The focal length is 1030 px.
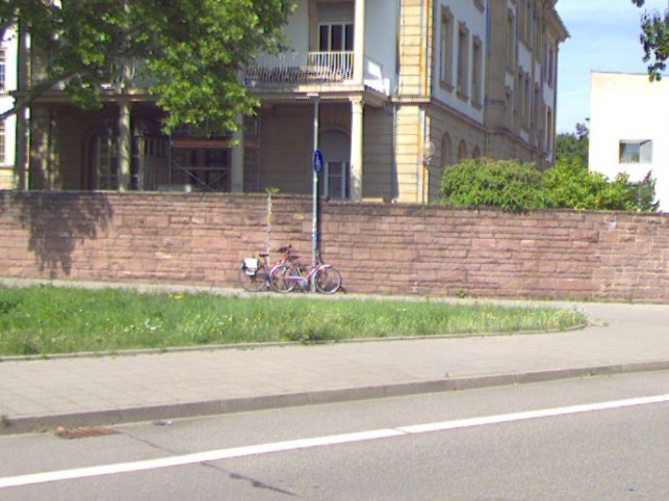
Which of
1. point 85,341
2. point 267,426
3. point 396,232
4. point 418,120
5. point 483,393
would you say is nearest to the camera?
point 267,426

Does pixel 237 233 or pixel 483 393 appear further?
pixel 237 233

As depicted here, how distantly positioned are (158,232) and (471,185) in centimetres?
791

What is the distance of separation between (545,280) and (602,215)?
2.11 m

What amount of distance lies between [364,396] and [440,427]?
76.8 inches

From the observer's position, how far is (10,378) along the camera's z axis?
1035 cm

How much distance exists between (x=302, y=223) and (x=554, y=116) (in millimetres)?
49489

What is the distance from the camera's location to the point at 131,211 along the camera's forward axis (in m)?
26.5

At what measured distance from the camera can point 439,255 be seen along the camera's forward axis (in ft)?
82.3

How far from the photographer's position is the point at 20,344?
1185cm

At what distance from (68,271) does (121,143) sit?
11.7 metres

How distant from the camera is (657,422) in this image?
9098 millimetres

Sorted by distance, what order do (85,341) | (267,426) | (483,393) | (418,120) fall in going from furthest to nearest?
(418,120), (85,341), (483,393), (267,426)

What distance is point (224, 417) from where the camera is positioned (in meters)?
9.43

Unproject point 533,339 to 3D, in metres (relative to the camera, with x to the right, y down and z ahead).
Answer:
(2.99, 1.28, 15.34)

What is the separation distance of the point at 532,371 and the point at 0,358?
6.07 meters

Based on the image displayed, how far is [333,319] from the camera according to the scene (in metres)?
15.7

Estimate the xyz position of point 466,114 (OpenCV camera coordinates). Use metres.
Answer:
(5.51, -5.42, 42.58)

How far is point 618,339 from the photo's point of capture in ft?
52.2

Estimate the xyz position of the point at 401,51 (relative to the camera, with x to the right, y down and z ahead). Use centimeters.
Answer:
(245, -694, 3741)

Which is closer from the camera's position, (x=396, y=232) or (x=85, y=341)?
(x=85, y=341)

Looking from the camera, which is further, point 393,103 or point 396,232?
point 393,103

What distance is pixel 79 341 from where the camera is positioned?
1271 cm
